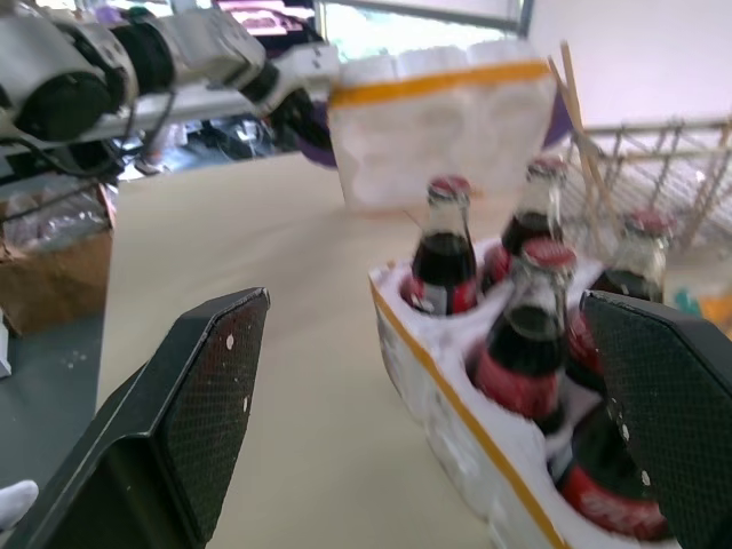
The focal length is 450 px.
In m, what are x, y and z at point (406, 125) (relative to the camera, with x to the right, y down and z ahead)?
(0.051, -0.166, 0.500)

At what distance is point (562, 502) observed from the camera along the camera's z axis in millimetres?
206

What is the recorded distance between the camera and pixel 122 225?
0.673 metres

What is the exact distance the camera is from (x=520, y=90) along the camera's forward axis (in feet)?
1.587

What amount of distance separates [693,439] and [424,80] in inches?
18.50

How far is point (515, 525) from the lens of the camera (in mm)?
236

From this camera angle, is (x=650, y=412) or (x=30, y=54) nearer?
(x=650, y=412)

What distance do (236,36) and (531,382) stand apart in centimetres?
39.8

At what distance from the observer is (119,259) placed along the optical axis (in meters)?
0.599

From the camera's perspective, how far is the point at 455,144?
516mm

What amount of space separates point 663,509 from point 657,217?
0.223m

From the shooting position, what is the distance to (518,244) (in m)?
0.352

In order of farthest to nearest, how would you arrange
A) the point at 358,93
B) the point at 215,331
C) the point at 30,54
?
the point at 358,93, the point at 30,54, the point at 215,331

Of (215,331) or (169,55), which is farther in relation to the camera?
(169,55)

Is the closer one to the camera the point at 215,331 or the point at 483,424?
the point at 215,331

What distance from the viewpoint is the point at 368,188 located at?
1.807ft

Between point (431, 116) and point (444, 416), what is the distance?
1.102 feet

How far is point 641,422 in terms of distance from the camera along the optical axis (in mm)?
79

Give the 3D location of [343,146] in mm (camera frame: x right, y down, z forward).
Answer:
(-20, -146, 514)

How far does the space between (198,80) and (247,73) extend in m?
0.052

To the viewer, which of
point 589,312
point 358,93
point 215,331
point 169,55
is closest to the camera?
point 215,331

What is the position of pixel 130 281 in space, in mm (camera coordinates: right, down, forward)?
(-288, 9, 560)
